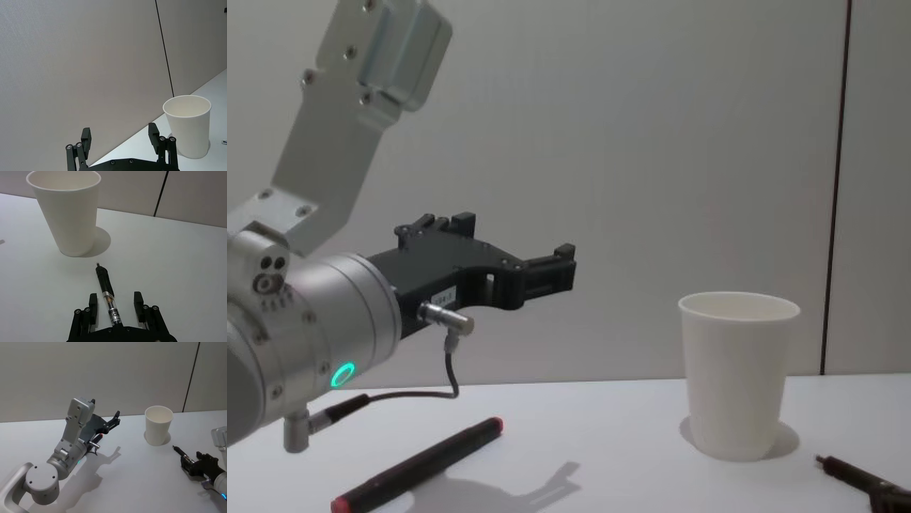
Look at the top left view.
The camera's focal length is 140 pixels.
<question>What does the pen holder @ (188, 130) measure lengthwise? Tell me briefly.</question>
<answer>My estimate is 130 millimetres.</answer>
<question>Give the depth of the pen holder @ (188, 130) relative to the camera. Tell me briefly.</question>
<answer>Around 254 millimetres.</answer>
